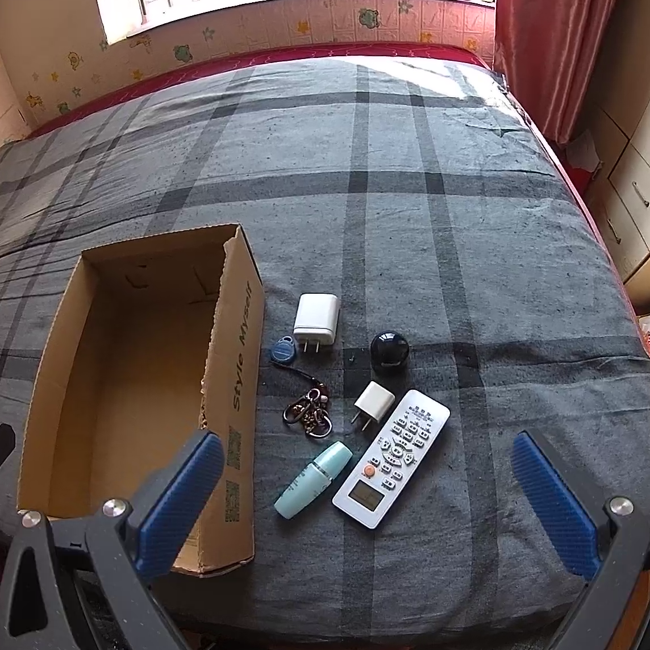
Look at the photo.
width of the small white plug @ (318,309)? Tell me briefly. The small white plug @ (318,309): about 1.7 inches.
